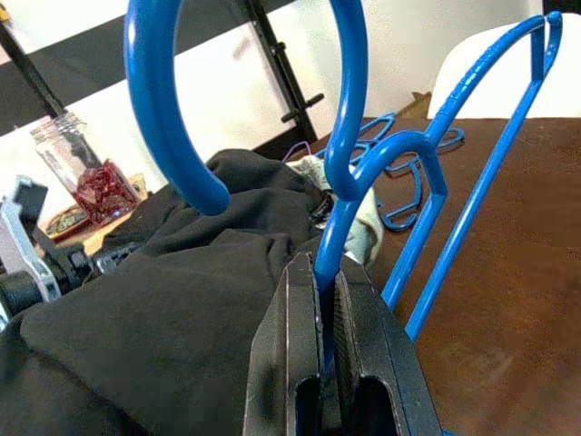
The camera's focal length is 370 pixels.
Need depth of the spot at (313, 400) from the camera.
6.4 cm
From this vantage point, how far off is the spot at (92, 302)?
17.9 cm
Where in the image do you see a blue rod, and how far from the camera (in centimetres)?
(339, 236), 9.3 cm
